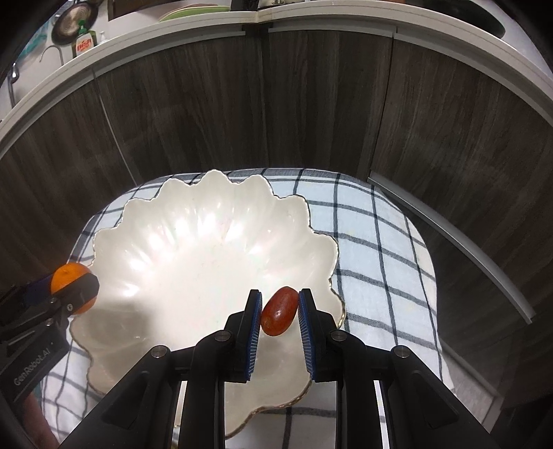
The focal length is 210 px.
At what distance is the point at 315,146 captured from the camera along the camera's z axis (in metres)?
0.529

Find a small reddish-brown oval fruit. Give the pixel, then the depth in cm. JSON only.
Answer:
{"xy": [279, 314], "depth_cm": 10.9}

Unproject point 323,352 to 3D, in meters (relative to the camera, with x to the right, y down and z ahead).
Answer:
(0.016, 0.042, 0.070)

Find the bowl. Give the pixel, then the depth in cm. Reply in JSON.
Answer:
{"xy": [207, 248], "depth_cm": 25.9}

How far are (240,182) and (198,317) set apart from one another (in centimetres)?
16.3

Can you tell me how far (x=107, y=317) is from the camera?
171 mm

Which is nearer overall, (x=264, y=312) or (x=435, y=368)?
(x=264, y=312)

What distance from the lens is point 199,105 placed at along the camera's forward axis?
1.469 ft

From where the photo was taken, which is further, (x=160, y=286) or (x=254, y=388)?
(x=160, y=286)

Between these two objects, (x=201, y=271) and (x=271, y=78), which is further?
(x=271, y=78)

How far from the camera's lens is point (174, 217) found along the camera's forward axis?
0.840 ft

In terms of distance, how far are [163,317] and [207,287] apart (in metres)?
0.064

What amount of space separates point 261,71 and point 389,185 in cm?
47.8

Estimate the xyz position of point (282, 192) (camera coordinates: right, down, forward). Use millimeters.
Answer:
(5, -70, 318)

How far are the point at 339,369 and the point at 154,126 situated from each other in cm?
56.7

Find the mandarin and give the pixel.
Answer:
[66,276]

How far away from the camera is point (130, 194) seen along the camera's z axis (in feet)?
1.133

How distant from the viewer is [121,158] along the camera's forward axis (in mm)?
384

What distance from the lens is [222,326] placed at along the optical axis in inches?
7.73

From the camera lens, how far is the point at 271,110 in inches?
22.31
